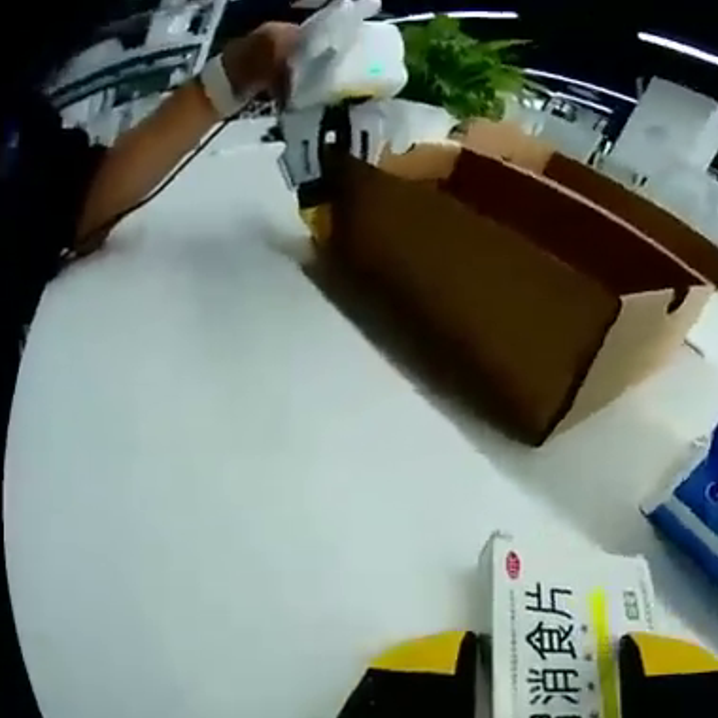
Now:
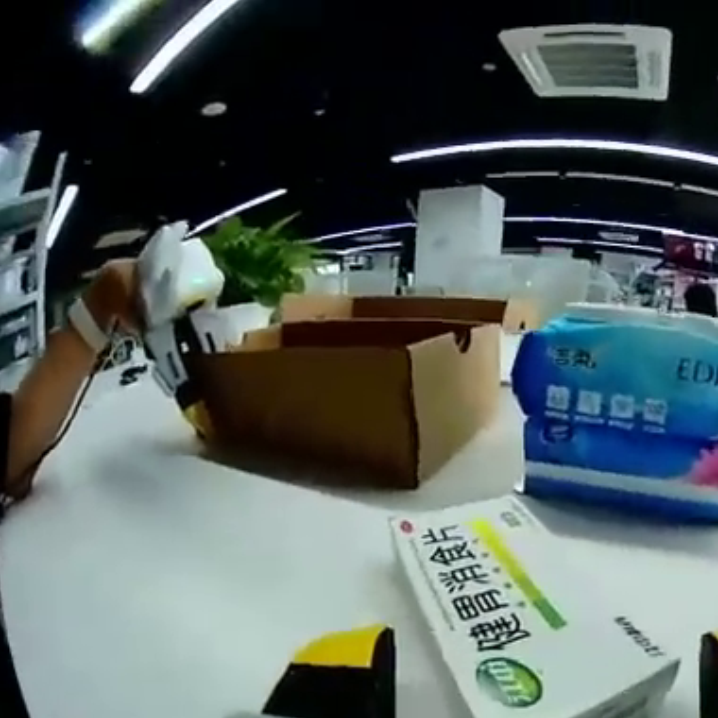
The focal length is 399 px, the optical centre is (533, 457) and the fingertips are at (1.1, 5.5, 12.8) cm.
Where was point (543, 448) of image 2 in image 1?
[701, 499]
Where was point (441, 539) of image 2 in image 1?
[546, 608]
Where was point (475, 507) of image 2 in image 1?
[600, 562]
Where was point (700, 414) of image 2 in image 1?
out of view
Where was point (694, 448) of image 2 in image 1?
out of view
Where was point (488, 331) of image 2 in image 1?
[703, 292]
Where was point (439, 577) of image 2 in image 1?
[528, 673]
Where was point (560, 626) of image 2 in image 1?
out of view
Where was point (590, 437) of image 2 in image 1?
out of view
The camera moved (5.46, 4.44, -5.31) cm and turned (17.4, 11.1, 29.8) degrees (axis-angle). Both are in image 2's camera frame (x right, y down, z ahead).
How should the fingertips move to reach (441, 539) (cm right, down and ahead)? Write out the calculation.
In image 1: (546, 608)
Lens distortion: small
Corrected for the turn = (546, 608) rotated by (-17.4, -11.1, -29.8) degrees = (588, 750)
Parallax in y = 750 − 539 = 211 px
Pixels from centre = 750 − 457 = 293 px
Depth = (focal length × move down − pixels from centre × move ahead) ÷ parallax = (399 × 4.44 − 293 × (-5.31)) ÷ 211 = (1771.56 − (-1555.83)) ÷ 211 = 3327.39 ÷ 211 = 15.8 cm
Right of the camera ≈ -3.8 cm
Down from the camera ≈ 3.4 cm
From the fingertips = (right, down, depth) − fingertips = (-3.8, 3.4, 15.8) − (1.1, 5.5, 12.8) = (-4.9, -2.1, 3.0) cm
Between the fingers? no
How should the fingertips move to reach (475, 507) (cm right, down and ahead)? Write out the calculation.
In image 1: (600, 562)
Lens distortion: small
Corrected for the turn = (600, 562) rotated by (-17.4, -11.1, -29.8) degrees = (608, 662)
Parallax in y = 662 − 507 = 155 px
Pixels from centre = 662 − 457 = 205 px
Depth = (focal length × move down − pixels from centre × move ahead) ÷ parallax = (399 × 4.44 − 205 × (-5.31)) ÷ 155 = (1771.56 − (-1088.55)) ÷ 155 = 2860.11 ÷ 155 = 18.5 cm
Right of the camera = (x − centre x) × depth ÷ focal length = (475 − 533) × 18.5 ÷ 399 = -2.7 cm
Down from the camera = (y − centre y) × depth ÷ focal length = (507 − 457) × 18.5 ÷ 399 = 2.3 cm
From the fingertips = (right, down, depth) − fingertips = (-2.7, 2.3, 18.5) − (1.1, 5.5, 12.8) = (-3.8, -3.2, 5.7) cm
Between the fingers? no
